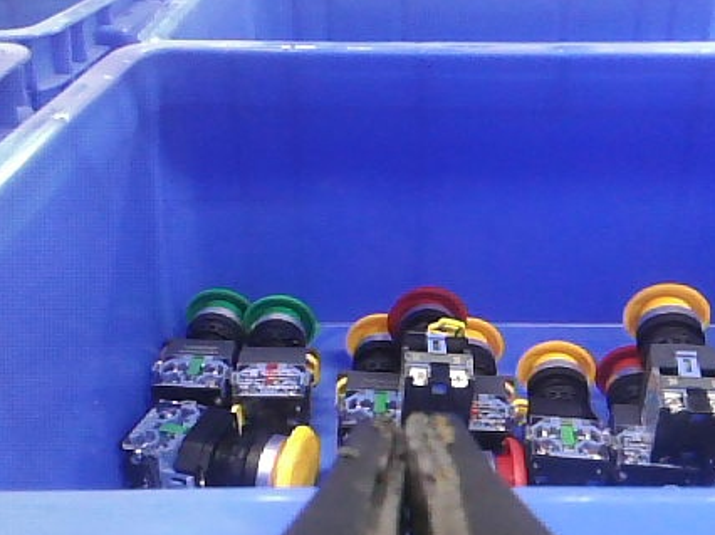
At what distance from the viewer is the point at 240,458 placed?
13.37 inches

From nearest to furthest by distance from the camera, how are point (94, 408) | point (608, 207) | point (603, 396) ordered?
point (94, 408) → point (603, 396) → point (608, 207)

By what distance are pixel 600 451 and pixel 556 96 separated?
0.565ft

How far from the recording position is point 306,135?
0.415 m

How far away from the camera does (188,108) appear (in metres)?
0.409

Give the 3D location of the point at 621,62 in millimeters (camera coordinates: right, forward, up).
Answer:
(127, 394, 98)

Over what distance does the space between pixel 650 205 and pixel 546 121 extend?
0.244 feet

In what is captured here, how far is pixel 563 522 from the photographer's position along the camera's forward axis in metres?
0.138

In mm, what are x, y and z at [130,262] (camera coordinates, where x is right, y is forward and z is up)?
(-98, 366, 2)

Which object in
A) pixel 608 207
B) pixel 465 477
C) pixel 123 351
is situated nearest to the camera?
pixel 465 477

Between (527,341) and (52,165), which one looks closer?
(52,165)

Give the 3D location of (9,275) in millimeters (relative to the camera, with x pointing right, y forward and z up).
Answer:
(-104, 256, -3)

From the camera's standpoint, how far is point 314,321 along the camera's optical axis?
0.427m

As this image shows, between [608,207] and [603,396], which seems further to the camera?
[608,207]

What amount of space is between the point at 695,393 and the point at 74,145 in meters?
0.255

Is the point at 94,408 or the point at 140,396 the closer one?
the point at 94,408

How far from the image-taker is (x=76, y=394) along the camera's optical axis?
11.98 inches

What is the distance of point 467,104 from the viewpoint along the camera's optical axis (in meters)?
0.406

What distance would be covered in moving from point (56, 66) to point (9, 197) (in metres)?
0.217

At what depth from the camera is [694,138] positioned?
41.0 cm

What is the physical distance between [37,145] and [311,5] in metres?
0.445

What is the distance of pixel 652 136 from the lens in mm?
411

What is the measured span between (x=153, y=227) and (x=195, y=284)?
4.9 centimetres
